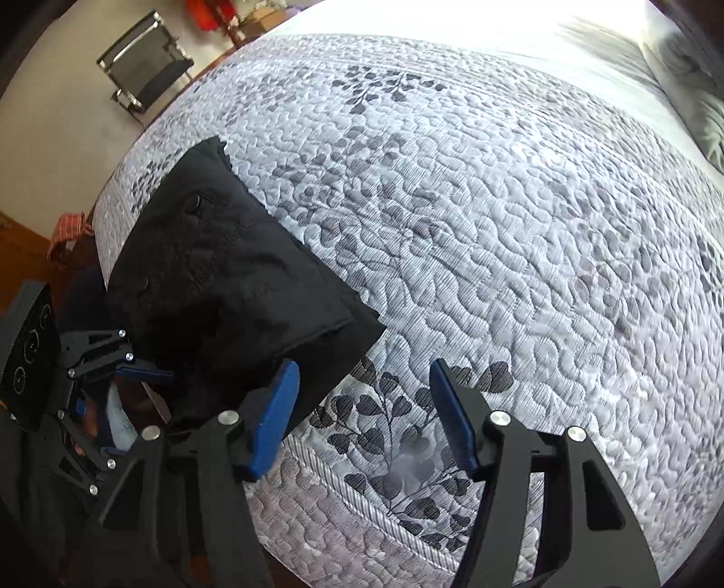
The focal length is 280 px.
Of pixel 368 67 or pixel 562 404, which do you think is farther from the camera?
pixel 368 67

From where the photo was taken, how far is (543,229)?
0.206 m

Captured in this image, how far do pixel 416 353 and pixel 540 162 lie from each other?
0.241 meters

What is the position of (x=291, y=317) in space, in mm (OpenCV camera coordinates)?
(-42, 12, 161)

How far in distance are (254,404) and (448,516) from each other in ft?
0.642

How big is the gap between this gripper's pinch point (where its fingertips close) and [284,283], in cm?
7.9

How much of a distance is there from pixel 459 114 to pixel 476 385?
1.008 ft

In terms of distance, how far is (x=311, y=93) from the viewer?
1.165 feet

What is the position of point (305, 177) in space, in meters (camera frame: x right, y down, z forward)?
(-0.064, -0.134, 0.287)

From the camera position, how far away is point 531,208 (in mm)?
215

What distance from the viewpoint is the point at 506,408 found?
17.5cm

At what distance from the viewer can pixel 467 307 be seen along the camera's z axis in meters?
0.205

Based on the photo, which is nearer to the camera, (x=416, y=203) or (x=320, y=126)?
(x=416, y=203)

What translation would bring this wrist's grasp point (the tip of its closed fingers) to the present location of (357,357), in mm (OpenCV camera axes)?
(-5, 8, 74)

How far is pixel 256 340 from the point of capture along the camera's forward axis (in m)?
0.159

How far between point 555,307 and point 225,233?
0.857ft

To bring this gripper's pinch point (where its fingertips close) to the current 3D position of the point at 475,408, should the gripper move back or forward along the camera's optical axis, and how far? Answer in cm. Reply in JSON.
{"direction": "back", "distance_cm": 4.7}

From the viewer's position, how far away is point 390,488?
0.618ft

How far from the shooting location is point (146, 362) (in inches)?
6.78

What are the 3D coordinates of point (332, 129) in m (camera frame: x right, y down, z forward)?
(-0.038, -0.212, 0.304)

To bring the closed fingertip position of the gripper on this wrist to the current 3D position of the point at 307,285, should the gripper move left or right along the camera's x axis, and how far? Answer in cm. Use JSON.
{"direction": "left", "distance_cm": 3.6}

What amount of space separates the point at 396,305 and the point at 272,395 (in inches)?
5.67

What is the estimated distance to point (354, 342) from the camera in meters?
0.201

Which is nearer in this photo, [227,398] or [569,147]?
[227,398]

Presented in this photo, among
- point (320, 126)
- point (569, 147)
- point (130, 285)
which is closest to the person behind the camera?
point (130, 285)

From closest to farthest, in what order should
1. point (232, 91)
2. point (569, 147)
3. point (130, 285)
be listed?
point (130, 285) → point (569, 147) → point (232, 91)

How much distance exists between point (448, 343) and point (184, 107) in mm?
799
